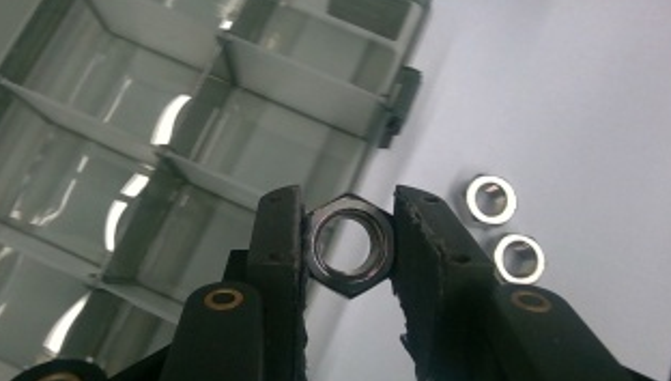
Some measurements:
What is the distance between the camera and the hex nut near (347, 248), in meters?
0.193
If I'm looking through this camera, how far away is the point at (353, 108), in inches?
7.1
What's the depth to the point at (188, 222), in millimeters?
187
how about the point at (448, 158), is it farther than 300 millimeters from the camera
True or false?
false
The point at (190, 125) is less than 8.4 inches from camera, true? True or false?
true
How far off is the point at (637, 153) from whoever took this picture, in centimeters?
21.8
